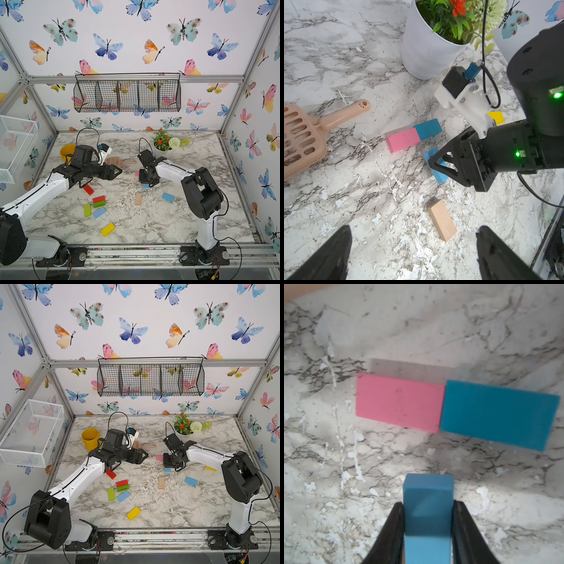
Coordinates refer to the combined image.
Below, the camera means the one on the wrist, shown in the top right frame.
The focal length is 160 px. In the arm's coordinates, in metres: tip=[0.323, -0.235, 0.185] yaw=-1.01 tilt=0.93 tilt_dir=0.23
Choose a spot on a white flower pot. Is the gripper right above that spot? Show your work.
White flower pot: pixel (426, 53)
Spot straight below the gripper: (367, 220)
Error right in the picture ≈ 0.065 m
Error up in the picture ≈ 0.266 m
Picture right, in the arm's axes = (cos(yaw), sin(yaw)) = (cos(-1.01), sin(-1.01)) = (0.532, -0.847)
Picture up, in the arm's axes = (-sin(yaw), cos(yaw)) = (0.847, 0.532)
Move = error right · picture right + error up · picture up = 0.065 · (0.532, -0.847) + 0.266 · (0.847, 0.532) = (0.260, 0.086) m
Target = tip + move = (0.323, -0.235) + (0.260, 0.086) = (0.583, -0.149) m
Distance to move = √(0.260² + 0.086²) = 0.274 m
Lined up (within 0.02 m)? 0.274 ≥ 0.02, so no
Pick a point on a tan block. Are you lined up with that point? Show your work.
Tan block: pixel (441, 220)
Spot straight below the gripper: (367, 220)
Error right in the picture ≈ 0.124 m
Error up in the picture ≈ -0.001 m
Picture right, in the arm's axes = (cos(yaw), sin(yaw)) = (cos(-1.01), sin(-1.01)) = (0.532, -0.847)
Picture up, in the arm's axes = (-sin(yaw), cos(yaw)) = (0.847, 0.532)
Move = error right · picture right + error up · picture up = 0.124 · (0.532, -0.847) + (-0.001) · (0.847, 0.532) = (0.065, -0.106) m
Target = tip + move = (0.323, -0.235) + (0.065, -0.106) = (0.388, -0.341) m
Distance to move = √(0.065² + (-0.106)²) = 0.124 m
Lined up (within 0.02 m)? 0.124 ≥ 0.02, so no
